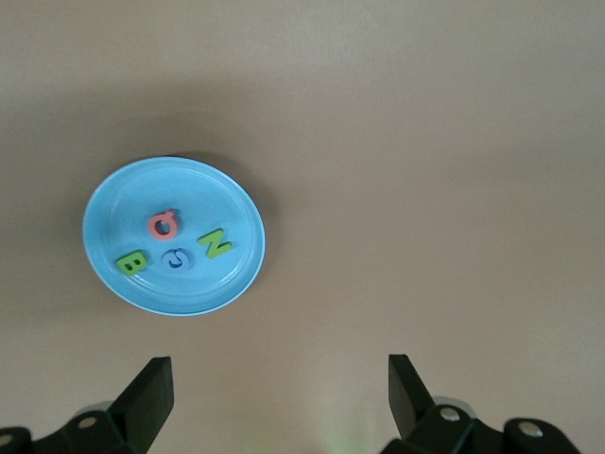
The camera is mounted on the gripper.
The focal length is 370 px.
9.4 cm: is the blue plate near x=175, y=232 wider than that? yes
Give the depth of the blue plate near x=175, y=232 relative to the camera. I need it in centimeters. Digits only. 42.1
